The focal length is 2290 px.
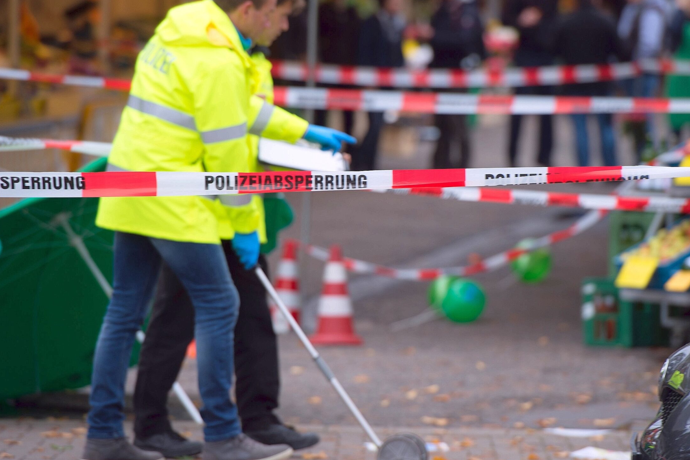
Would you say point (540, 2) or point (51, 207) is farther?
point (540, 2)

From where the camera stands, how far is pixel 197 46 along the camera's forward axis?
335 inches

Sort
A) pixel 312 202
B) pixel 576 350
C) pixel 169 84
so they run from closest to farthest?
pixel 169 84
pixel 576 350
pixel 312 202

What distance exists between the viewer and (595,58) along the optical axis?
25.6 m

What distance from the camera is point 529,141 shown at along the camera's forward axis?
37.0m

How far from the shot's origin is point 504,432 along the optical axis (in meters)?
10.5

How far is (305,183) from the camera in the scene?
26.2 feet

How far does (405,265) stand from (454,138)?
764 cm

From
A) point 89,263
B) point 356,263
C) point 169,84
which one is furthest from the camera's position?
point 356,263

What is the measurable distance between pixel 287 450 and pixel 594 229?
14.0 m

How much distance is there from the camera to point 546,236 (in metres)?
22.0

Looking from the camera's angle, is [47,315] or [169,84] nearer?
[169,84]

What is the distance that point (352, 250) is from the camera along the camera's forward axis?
20.3 metres

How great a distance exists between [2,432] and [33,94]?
10734 millimetres

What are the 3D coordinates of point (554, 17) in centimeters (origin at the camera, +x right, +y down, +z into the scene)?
(243, -246, 2652)

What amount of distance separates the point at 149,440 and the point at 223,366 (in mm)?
654

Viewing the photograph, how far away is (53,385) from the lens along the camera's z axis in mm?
10815

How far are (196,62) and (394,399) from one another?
3.97 m

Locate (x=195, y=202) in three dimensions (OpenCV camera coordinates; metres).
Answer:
(-0.56, -0.10, 8.63)

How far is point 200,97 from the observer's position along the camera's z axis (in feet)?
27.4

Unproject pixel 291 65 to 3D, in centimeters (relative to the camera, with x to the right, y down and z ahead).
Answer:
(-68, -209, 2906)

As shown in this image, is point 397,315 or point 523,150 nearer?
point 397,315

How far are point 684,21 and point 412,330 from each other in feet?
50.0
